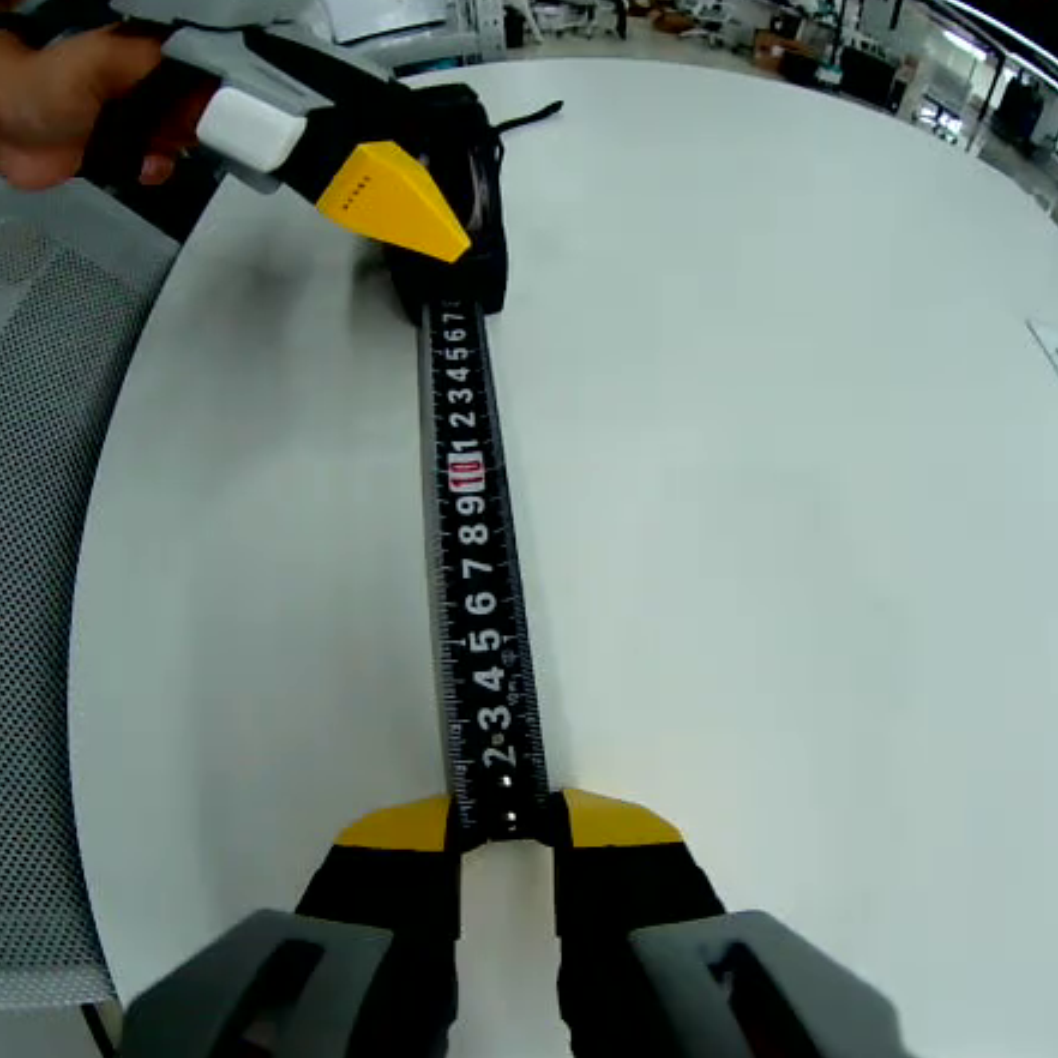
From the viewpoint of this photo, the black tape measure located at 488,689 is 5 inches away.
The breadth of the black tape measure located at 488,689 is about 1 inch.
